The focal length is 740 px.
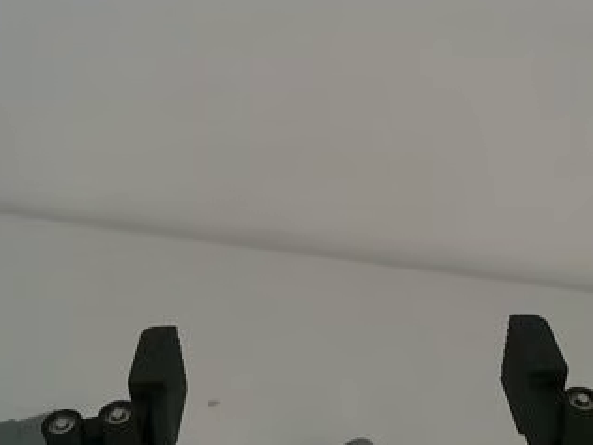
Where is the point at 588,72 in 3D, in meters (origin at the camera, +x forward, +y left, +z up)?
(0.384, -0.152, 0.078)

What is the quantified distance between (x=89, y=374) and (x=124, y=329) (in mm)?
40

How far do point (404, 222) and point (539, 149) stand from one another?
8.8 centimetres

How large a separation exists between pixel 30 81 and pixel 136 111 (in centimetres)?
6.7

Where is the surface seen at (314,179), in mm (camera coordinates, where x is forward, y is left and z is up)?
(443, -11, 25)

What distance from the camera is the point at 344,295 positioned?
41.7 cm

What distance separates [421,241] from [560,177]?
88 mm

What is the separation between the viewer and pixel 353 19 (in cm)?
39.3

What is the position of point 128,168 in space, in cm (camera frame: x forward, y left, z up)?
(46.4, 10.4, 3.3)

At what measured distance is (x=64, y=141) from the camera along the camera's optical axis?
1.529ft

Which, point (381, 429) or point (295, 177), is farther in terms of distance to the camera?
point (295, 177)

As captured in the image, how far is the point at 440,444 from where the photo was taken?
323 mm

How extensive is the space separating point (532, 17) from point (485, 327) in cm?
16.3

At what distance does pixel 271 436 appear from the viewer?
0.322m

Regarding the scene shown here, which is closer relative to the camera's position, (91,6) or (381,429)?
(381,429)

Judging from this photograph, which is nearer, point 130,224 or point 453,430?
point 453,430

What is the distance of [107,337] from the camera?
1.235ft

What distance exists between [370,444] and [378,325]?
99mm

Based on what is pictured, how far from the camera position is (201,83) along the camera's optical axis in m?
0.428

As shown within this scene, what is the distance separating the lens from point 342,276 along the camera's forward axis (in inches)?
17.11

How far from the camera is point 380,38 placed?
39.6cm
